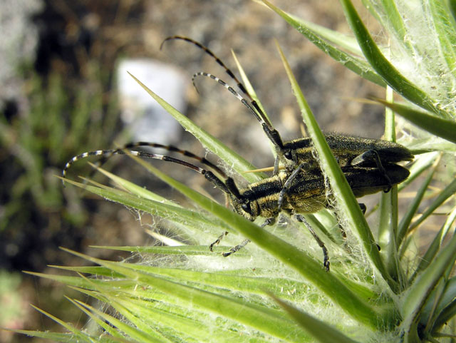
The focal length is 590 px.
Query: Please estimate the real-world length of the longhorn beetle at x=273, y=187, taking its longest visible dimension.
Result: approximately 0.034 m
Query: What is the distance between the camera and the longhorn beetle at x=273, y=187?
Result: approximately 0.061 m
